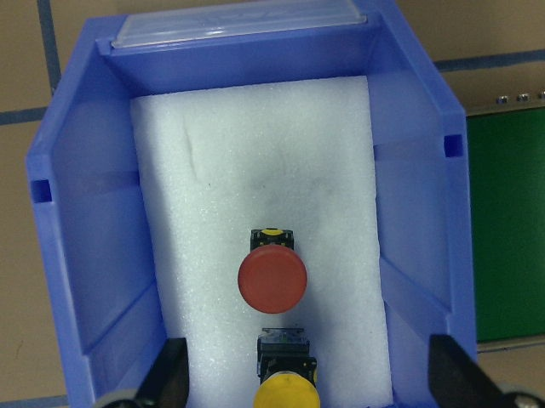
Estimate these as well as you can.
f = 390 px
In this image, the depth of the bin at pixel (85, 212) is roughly 20.8 cm.
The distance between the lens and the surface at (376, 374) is 30.5 cm.
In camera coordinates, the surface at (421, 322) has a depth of 23.0 cm.
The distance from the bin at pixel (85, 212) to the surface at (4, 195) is 15.9 cm.
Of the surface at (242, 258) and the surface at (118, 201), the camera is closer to the surface at (118, 201).
